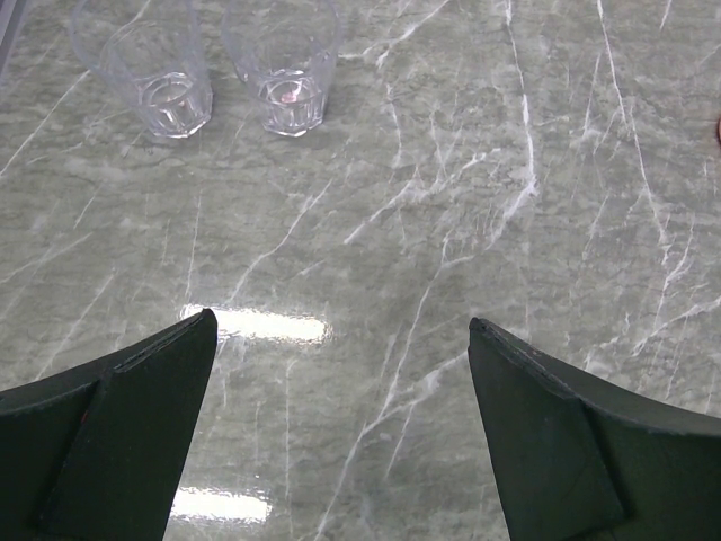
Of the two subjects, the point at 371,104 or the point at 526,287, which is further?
the point at 371,104

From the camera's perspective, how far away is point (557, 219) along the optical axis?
38.9cm

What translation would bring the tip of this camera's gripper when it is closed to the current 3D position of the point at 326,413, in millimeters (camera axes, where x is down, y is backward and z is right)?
(88, -185, -19)

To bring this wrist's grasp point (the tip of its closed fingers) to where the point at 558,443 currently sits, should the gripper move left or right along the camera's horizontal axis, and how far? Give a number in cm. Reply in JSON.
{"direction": "right", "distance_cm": 4.4}

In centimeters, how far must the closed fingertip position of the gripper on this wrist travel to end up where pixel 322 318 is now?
20.4

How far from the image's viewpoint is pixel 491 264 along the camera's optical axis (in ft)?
1.226

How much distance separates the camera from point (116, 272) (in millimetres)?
345

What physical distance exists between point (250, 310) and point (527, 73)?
342 mm

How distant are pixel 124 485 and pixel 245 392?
0.809 feet

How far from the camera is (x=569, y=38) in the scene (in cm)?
43.7

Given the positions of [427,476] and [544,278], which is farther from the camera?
[544,278]

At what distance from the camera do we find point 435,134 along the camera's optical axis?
39.9 centimetres

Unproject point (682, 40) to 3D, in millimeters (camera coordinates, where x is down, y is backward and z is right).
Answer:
(-240, -449, 333)

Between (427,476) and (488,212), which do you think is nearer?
(427,476)

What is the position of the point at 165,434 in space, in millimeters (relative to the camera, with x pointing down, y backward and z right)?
(41, -112, -50)

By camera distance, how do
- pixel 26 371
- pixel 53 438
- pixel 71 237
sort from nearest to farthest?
pixel 53 438 < pixel 26 371 < pixel 71 237

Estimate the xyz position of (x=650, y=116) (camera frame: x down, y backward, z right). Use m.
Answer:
(-0.152, -0.424, 0.284)

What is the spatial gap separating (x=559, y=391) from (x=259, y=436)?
0.933 feet

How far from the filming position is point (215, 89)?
1.280ft

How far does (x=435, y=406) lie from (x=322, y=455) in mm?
94

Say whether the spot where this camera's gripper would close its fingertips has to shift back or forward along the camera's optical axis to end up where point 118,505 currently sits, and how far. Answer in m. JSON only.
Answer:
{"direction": "back", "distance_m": 0.058}

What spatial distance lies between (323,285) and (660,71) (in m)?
0.402

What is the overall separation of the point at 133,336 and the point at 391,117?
284mm

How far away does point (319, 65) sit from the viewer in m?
0.357

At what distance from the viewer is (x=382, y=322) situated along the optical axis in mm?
354

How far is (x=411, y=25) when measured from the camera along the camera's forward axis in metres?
0.425

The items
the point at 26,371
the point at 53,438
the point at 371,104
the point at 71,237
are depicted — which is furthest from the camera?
the point at 371,104
